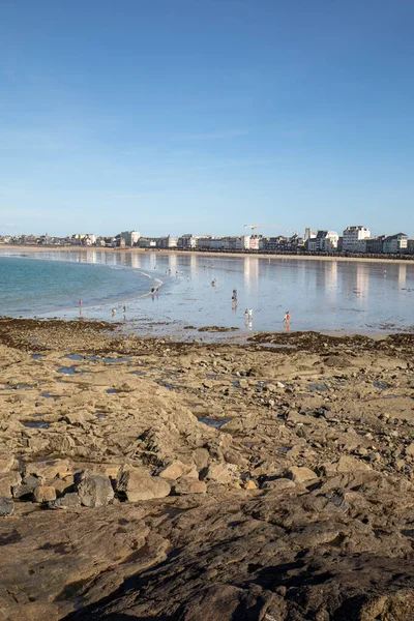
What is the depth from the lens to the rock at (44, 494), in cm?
780.1
